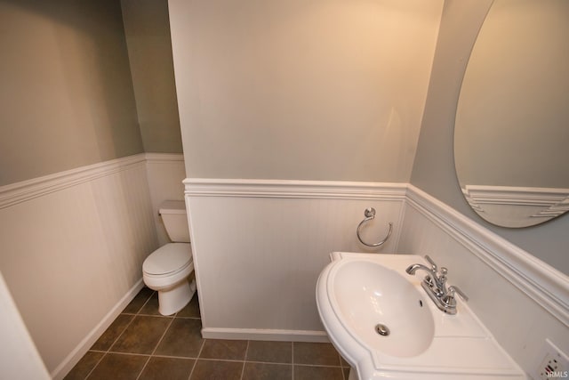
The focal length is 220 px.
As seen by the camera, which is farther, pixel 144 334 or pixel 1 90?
pixel 144 334

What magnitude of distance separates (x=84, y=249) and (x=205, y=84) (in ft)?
4.10

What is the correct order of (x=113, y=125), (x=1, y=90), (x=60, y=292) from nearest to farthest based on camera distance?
(x=1, y=90) → (x=60, y=292) → (x=113, y=125)

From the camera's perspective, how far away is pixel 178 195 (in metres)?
1.84

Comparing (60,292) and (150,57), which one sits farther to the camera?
(150,57)

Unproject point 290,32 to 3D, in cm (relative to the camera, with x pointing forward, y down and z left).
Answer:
(98, -71, -3)

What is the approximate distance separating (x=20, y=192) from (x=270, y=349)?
1591 millimetres

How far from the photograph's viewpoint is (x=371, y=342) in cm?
74

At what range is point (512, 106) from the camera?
0.62 meters

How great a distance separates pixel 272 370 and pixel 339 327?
978 millimetres

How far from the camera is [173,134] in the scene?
171cm

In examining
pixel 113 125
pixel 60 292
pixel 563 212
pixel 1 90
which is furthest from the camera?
pixel 113 125

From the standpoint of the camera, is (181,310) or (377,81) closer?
(377,81)

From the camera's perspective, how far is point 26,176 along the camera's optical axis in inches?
40.8

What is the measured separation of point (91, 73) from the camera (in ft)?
4.32

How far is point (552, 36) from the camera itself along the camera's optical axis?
52 centimetres

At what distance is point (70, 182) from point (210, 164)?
2.72 feet

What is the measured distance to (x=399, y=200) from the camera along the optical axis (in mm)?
1197

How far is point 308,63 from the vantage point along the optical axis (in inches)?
39.8

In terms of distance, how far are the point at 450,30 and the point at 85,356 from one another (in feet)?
8.42

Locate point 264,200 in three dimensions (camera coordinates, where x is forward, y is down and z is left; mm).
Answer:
(1207, 59, 111)

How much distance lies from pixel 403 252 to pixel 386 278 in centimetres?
36

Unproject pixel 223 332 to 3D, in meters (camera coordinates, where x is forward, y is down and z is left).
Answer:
(1.47, 0.96, 0.41)
